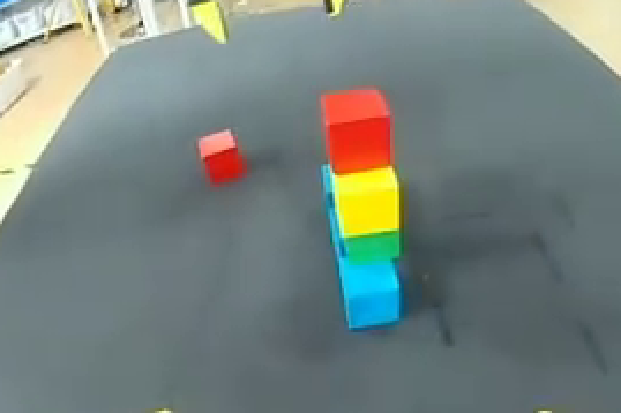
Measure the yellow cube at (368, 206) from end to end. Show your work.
Physical size ≈ 3.2 cm
Opposite edges: (363, 172), (373, 234)
Apparent size = sqrt((373 - 363)^2 + (234 - 172)^2) = 63 px
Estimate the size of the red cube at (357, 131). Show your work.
Physical size ≈ 4.0 cm
Opposite edges: (352, 90), (362, 170)
Apparent size = sqrt((362 - 352)^2 + (170 - 90)^2) = 81 px
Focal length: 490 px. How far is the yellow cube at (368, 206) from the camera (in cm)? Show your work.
Distance = focal length * physical size / apparent size = 490 * 3.2 / 63 = 24.9 cm
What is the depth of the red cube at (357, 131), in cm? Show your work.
Distance = focal length * physical size / apparent size = 490 * 4.0 / 81 = 24.2 cm
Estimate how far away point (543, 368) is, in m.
0.255
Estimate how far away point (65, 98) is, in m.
2.328
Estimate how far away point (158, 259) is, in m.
0.332
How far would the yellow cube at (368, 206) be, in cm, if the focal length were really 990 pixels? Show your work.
Distance = focal length * physical size / apparent size = 990 * 3.2 / 63 = 50.3 cm
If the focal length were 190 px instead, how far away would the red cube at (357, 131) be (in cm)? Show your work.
Distance = focal length * physical size / apparent size = 190 * 4.0 / 81 = 9.4 cm
